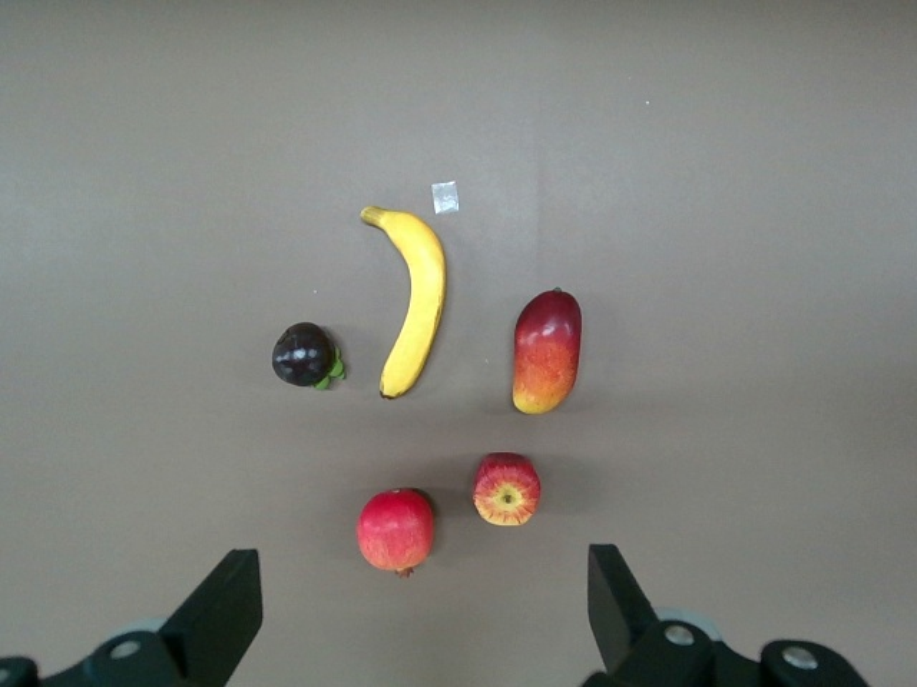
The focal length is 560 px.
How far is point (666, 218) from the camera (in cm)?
54.2
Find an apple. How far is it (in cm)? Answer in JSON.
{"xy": [507, 485], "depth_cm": 52.3}
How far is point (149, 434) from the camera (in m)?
0.597
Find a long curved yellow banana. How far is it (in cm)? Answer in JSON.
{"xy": [406, 229], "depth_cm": 53.2}
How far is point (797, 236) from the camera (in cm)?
53.7
